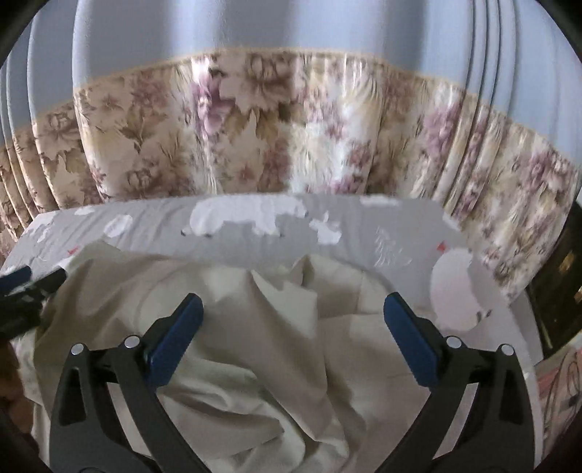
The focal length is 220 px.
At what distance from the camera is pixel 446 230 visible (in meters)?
0.318

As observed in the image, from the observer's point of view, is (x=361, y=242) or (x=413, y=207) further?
(x=413, y=207)

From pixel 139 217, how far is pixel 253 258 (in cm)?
22.2

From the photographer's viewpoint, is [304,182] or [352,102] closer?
[352,102]

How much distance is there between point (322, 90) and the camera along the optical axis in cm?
34.5

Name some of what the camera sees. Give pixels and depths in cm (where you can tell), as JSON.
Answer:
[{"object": "bed sheet", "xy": [364, 233], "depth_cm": 30.2}, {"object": "floral pleated curtain", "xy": [291, 135], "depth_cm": 43.5}, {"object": "pale blue wall", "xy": [291, 25]}]

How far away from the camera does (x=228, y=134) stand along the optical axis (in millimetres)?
361

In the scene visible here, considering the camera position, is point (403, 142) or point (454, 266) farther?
point (403, 142)

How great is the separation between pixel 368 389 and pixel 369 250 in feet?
0.587

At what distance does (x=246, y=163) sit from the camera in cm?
42.7

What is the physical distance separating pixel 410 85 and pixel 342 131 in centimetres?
21.9

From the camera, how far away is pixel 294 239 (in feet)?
0.956

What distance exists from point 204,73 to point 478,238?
80.8 cm

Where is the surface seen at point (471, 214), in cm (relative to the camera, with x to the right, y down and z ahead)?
(56.0, -6.1, 53.2)

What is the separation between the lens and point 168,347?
2.68 inches

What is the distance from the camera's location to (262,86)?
0.349 meters

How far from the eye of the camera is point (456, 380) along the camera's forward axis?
44mm

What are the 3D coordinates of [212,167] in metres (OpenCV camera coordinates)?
(-0.151, -0.128, 0.403)
